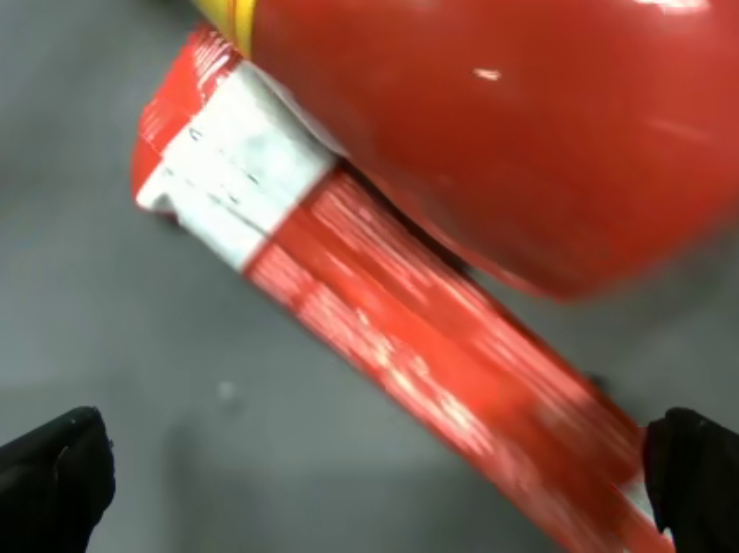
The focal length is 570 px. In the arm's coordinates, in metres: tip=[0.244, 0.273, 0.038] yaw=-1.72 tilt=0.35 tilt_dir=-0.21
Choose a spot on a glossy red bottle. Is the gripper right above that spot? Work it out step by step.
Glossy red bottle: at (561, 81)
Spot straight below the gripper: (379, 393)
Gap right in the picture ≈ 0.015 m
Gap up in the picture ≈ 0.052 m
Picture right, in the arm's axes = (cos(yaw), sin(yaw)) = (cos(-1.72), sin(-1.72)) = (-0.149, -0.989)
Picture up, in the arm's axes = (-sin(yaw), cos(yaw)) = (0.989, -0.149)
Move = gap right × picture right + gap up × picture up = 0.015 × (-0.149, -0.989) + 0.052 × (0.989, -0.149) = (0.049, -0.023) m
New position = tip + move = (0.244, 0.273) + (0.049, -0.023) = (0.293, 0.250) m
Length of the move = √(0.049² + (-0.023)²) = 0.054 m
Lined up (within 0.02 m)? 0.054 ≥ 0.02, so no
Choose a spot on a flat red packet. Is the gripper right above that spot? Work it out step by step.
Flat red packet: at (386, 308)
Spot straight below the gripper: (379, 393)
Gap right in the picture ≈ 0.001 m
Gap up in the picture ≈ 0.019 m
Picture right, in the arm's axes = (cos(yaw), sin(yaw)) = (cos(-1.72), sin(-1.72)) = (-0.149, -0.989)
Picture up, in the arm's axes = (-sin(yaw), cos(yaw)) = (0.989, -0.149)
Move = gap right × picture right + gap up × picture up = 0.001 × (-0.149, -0.989) + 0.019 × (0.989, -0.149) = (0.019, -0.004) m
New position = tip + move = (0.244, 0.273) + (0.019, -0.004) = (0.263, 0.269) m
Length of the move = √(0.019² + (-0.004)²) = 0.019 m
Lined up (within 0.02 m)? 0.019 < 0.02, so yes
